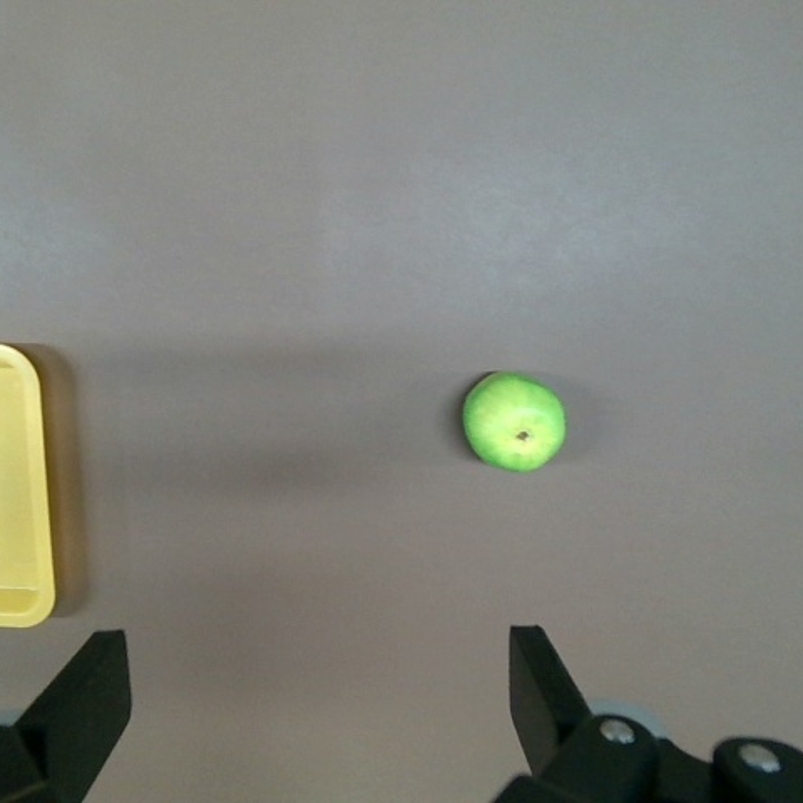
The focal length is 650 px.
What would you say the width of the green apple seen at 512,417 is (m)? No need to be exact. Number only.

0.08

